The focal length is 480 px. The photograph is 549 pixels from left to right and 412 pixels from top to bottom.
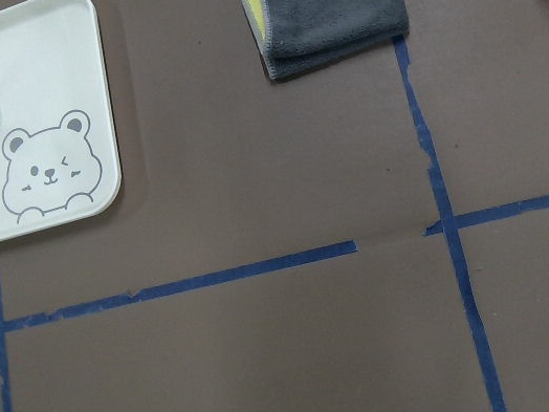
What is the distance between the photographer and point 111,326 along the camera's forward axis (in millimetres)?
418

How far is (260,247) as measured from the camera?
395 millimetres

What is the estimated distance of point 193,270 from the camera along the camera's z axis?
40.6 cm

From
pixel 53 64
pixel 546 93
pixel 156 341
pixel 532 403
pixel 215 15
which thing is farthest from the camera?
pixel 53 64

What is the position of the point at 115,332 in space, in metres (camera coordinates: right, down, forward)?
(-0.133, 0.106, 0.416)

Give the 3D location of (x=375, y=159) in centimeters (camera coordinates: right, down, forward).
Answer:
(8.0, -3.7, 38.1)

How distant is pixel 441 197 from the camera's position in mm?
364

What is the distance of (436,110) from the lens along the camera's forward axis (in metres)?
0.374

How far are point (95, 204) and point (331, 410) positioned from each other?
26.1 cm

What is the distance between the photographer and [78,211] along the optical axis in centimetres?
43.7

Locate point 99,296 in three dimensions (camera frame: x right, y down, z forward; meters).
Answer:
(-0.150, 0.077, 0.424)

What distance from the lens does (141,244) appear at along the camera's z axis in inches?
16.56

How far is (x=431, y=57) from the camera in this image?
380mm

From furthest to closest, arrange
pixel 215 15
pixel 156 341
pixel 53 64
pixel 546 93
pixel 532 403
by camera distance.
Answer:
pixel 53 64 > pixel 215 15 > pixel 156 341 > pixel 546 93 > pixel 532 403

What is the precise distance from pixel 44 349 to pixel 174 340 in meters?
0.121

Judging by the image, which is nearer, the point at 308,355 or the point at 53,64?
the point at 308,355

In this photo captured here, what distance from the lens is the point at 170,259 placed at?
413 millimetres

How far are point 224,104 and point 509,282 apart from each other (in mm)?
267

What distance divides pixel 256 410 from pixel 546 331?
0.221m

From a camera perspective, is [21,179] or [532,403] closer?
[532,403]

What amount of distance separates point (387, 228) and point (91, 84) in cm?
29.8

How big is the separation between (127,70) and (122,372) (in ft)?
0.868
